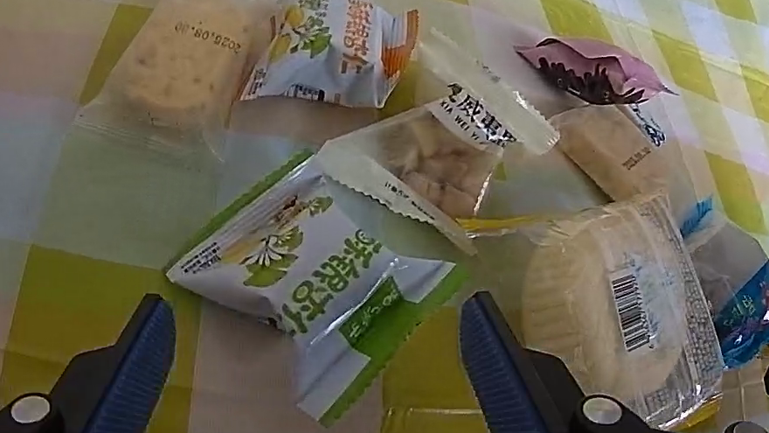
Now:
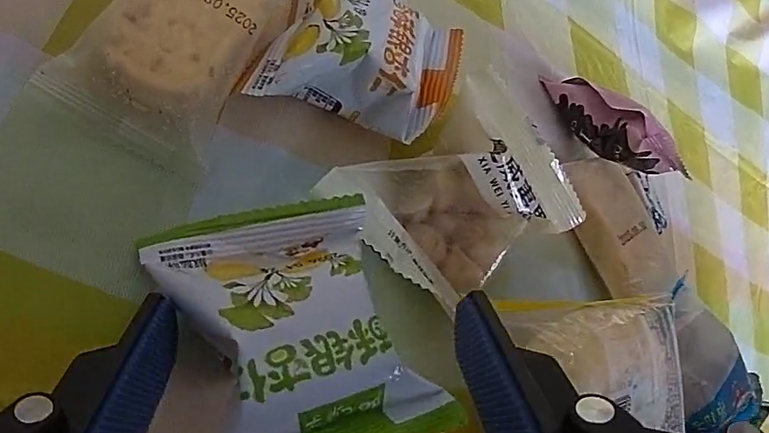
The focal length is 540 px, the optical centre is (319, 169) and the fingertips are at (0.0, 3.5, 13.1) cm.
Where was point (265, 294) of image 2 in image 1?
[271, 254]
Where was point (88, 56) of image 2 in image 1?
[114, 96]
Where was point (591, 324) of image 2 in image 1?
[582, 221]
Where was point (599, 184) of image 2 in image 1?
[595, 125]
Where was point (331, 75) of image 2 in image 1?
[308, 69]
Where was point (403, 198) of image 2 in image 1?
[391, 153]
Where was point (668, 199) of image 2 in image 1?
[668, 118]
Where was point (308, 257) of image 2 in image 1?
[291, 214]
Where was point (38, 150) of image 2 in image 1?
[88, 173]
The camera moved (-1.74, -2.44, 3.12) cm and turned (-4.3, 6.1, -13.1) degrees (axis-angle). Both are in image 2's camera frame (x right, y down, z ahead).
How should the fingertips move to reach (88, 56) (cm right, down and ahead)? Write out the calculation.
Same point in image 1: (114, 96)
Lens distortion: large, but it mostly cancels out here
Corrected for the turn = (114, 96) rotated by (4.3, -6.1, 13.1) degrees = (70, -4)
Parallax in y = -4 - 56 = -60 px
Pixels from centre = -4 - 169 = -173 px
Depth = (focal length * move down - pixels from centre * move ahead) / parallax = (540 * (-2.44) - (-173) * 3.12) / (-60) = (-1317.6 - (-539.76)) / (-60) = -777.84 / (-60) = 13.0 cm
Right of the camera ≈ -6.0 cm
Down from the camera ≈ -2.9 cm
Offset = (right, down, depth) - fingertips = (-6.0, -2.9, 13.0) - (0.0, 3.5, 13.1) = (-6.0, -6.4, -0.1) cm
Would closing now pinch that exact spot? no
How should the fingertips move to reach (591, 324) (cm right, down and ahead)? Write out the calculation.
Same point in image 1: (582, 221)
Lens distortion: too large to triangulate
Depth by eye ≈ 14.1 cm
Right of the camera ≈ 8.1 cm
Down from the camera ≈ 4.6 cm
Offset = (right, down, depth) - fingertips = (8.1, 4.6, 14.1) - (0.0, 3.5, 13.1) = (8.1, 1.1, 1.0) cm
Would closing now pinch that exact spot? no
